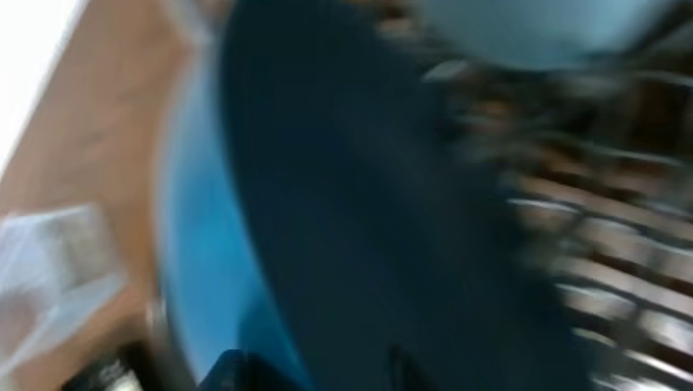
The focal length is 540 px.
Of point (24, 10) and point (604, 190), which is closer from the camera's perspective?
point (604, 190)

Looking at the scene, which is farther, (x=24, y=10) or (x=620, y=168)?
(x=24, y=10)

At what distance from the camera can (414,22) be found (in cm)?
32.2

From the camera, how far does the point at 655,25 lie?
24.6cm

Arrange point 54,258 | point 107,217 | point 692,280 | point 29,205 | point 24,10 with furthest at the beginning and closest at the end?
1. point 29,205
2. point 107,217
3. point 54,258
4. point 24,10
5. point 692,280

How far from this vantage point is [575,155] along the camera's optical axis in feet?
0.936

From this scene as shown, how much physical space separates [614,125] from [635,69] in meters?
0.028

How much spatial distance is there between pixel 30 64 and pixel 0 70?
33mm

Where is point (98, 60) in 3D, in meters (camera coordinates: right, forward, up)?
(-0.267, 0.566, 0.145)

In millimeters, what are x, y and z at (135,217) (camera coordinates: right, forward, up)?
(-235, 590, -24)

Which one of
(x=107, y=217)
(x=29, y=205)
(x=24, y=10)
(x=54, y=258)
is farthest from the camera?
(x=29, y=205)

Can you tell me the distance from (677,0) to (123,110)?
1.626 ft

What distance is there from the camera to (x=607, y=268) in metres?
0.289

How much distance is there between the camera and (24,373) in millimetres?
954

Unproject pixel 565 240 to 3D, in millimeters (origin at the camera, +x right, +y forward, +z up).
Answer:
(119, 299, -24)

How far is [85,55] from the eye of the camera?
1.908 ft

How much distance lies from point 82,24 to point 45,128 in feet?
0.600

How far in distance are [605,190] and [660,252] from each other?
39 millimetres

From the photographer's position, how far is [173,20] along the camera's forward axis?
1.559 ft

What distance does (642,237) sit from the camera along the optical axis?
0.903 ft

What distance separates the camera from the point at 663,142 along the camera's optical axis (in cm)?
25.8

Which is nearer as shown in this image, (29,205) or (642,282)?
(642,282)

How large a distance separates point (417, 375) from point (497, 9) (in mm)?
171
